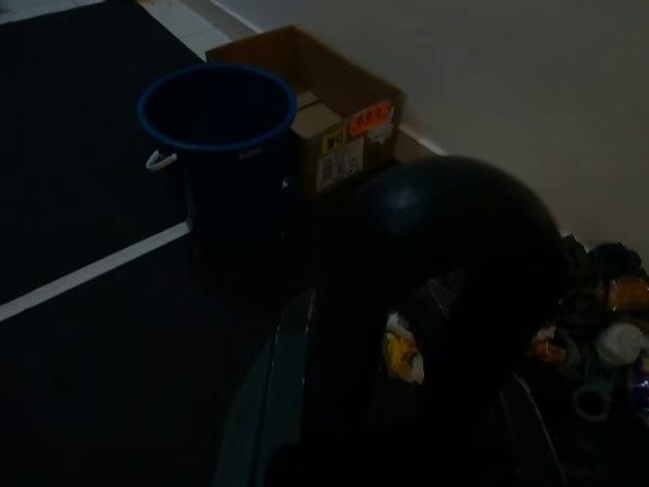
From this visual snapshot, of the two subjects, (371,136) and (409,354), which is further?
(371,136)

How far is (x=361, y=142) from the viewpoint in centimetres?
97.7

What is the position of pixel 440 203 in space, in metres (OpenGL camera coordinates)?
(0.016, 0.006, -0.065)

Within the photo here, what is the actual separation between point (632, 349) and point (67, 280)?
36.74 inches

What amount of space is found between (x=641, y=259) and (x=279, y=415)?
0.854m

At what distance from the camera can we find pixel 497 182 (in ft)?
0.223

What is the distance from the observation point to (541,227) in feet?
0.224

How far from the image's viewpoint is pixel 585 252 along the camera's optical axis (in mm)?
810

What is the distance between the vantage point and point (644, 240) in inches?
28.82

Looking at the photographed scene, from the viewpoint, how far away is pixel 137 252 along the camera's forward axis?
892 mm

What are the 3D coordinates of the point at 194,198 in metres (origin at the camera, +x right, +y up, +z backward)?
(-0.232, 0.080, -0.824)

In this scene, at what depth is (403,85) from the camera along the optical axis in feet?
3.188

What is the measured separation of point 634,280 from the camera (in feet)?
2.307

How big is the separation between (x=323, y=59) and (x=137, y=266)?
646mm

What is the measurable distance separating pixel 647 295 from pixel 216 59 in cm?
97.7

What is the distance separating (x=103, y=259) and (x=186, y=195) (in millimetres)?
210

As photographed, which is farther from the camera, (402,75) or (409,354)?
(402,75)

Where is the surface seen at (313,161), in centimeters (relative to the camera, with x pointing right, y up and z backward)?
(-2.3, 16.2, -92.2)

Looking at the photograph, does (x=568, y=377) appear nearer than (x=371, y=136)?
Yes

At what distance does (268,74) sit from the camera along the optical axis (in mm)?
854

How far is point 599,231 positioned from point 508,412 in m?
0.829
